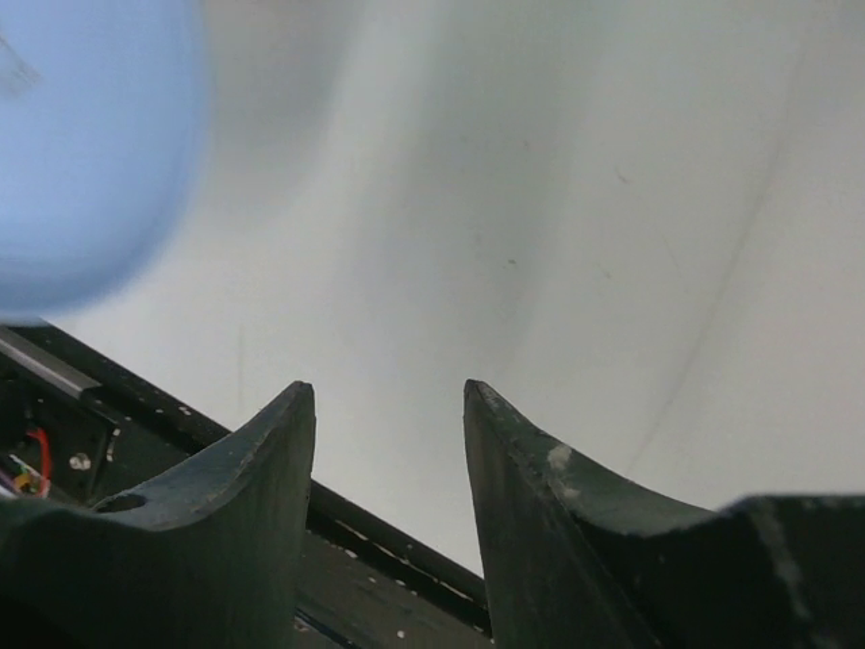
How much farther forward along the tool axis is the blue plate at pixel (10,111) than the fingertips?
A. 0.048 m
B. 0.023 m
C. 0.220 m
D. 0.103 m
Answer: D
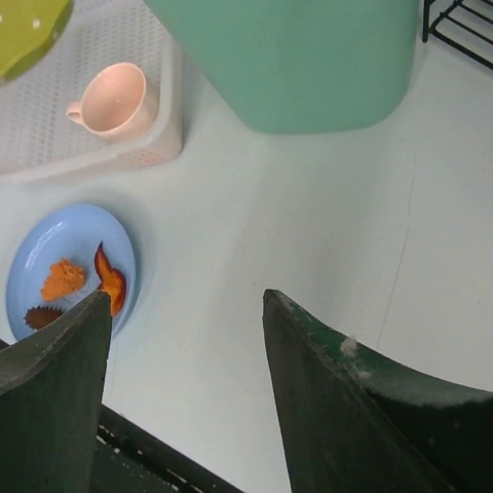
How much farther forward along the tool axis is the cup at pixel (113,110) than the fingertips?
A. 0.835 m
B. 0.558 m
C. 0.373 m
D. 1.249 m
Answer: C
